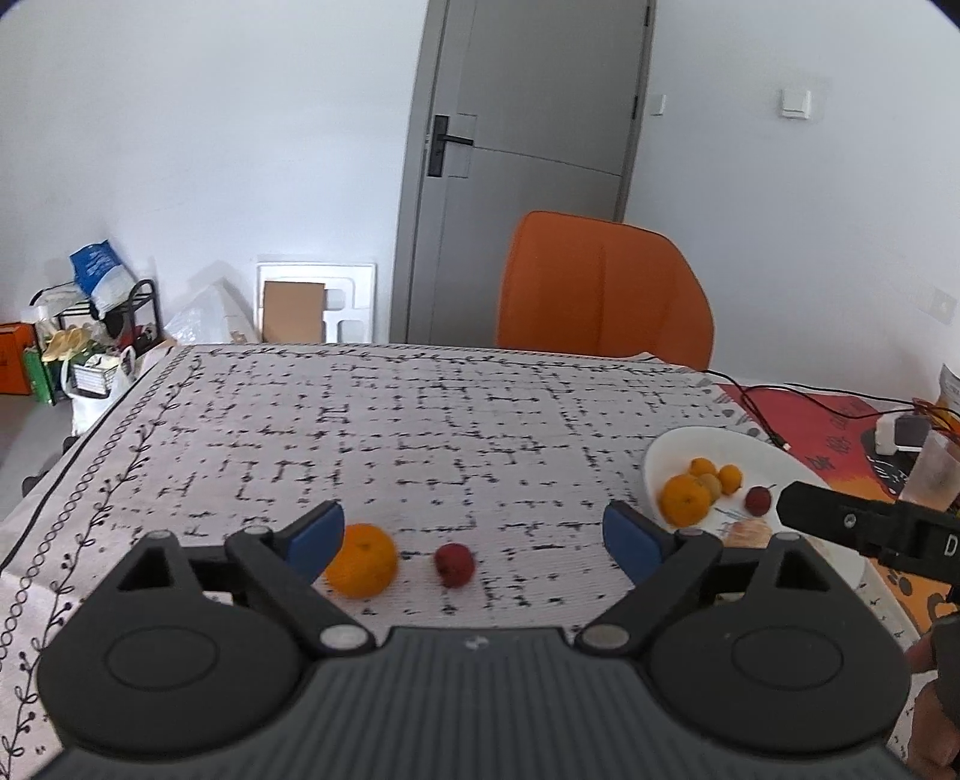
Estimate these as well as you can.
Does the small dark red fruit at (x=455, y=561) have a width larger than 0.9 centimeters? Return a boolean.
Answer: True
